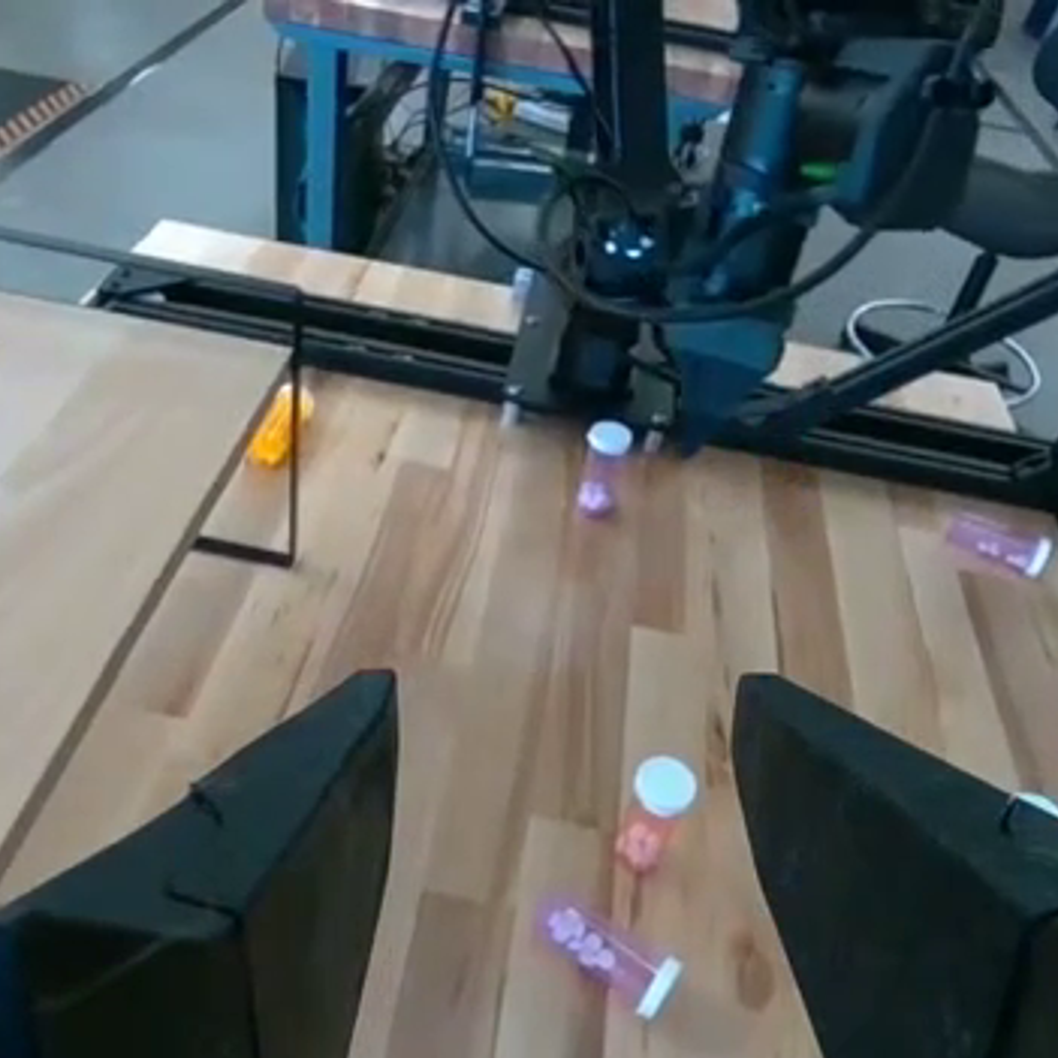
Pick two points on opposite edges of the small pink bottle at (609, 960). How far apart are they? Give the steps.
True size: about 6.5 cm
Edges: (537, 920), (668, 994)
Apparent size = sqrt((668 - 537)^2 + (994 - 920)^2) = 150 px
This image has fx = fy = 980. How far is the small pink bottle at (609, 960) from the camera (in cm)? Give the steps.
Distance from the camera = focal length * true size / apparent size = 980 * 6.5 / 150 = 42.5 cm
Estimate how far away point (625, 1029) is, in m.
0.412
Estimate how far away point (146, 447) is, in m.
0.418
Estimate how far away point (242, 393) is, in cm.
45.5
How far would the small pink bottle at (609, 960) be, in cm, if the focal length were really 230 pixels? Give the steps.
Distance from the camera = focal length * true size / apparent size = 230 * 6.5 / 150 = 10.0 cm
